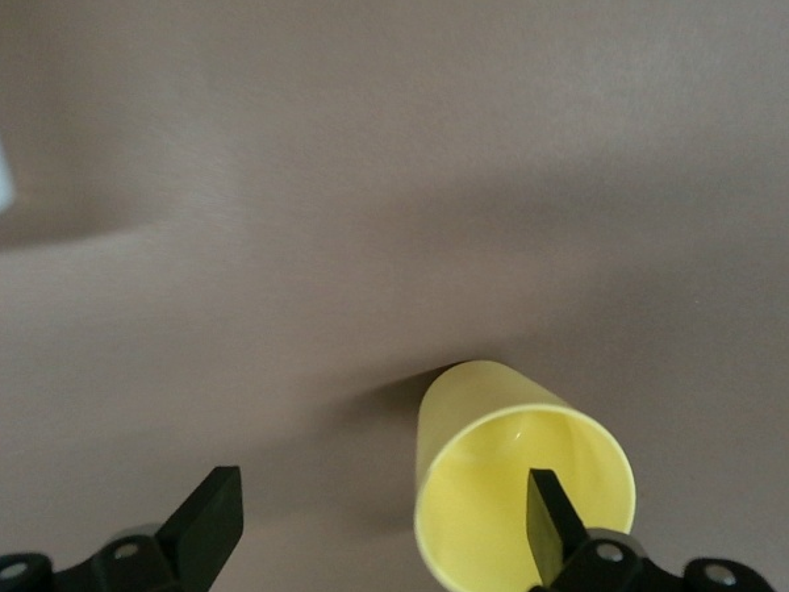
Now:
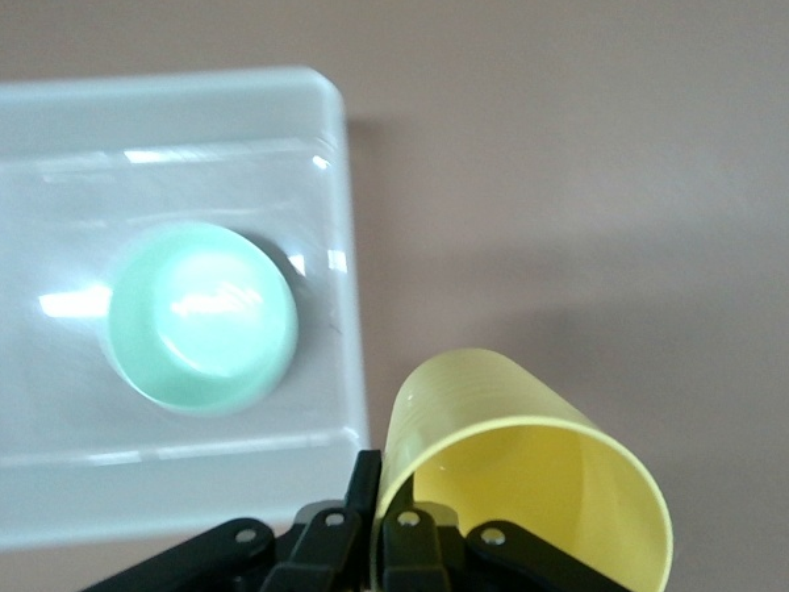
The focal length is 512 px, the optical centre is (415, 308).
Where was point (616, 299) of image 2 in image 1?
out of view
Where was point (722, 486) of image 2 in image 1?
[662, 248]
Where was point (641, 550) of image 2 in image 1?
moved
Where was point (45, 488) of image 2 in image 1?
out of view
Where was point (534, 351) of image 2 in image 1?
[311, 17]
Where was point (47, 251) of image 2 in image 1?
out of view
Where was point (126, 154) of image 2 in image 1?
out of view
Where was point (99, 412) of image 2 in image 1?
out of view
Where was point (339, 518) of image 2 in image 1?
on the gripper
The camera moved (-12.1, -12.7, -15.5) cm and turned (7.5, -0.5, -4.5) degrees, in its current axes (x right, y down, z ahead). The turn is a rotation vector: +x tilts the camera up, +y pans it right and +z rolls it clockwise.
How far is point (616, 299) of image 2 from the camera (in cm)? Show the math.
Match in image 1: out of view, so can't triangulate
Depth by eye ≈ 38.1 cm
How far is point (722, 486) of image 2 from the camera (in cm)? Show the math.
Match in image 1: (662, 248)
Lens distortion: small
Without the rotation = (662, 248) rotated by (-7.5, 0.5, 4.5) degrees = (668, 335)
Disparity in y = 335 - 486 = -151 px
Pixels from centre = 335 - 308 = 27 px
Depth = (focal length * move down - pixels from centre * move ahead) / disparity = (512 * (-12.7) - 27 * (-15.5)) / (-151) = (-6502.4 - (-418.5)) / (-151) = -6083.9 / (-151) = 40.3 cm
